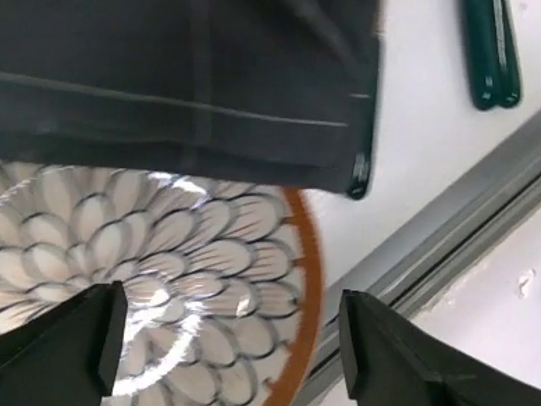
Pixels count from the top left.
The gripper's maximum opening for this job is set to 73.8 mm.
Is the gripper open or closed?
The gripper is open.

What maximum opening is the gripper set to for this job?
The gripper's maximum opening is set to 73.8 mm.

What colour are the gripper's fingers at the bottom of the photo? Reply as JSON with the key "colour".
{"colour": "black"}

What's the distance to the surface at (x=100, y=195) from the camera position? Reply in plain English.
I'd say 24.9 centimeters.

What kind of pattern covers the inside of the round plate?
Overlapping petal shapes

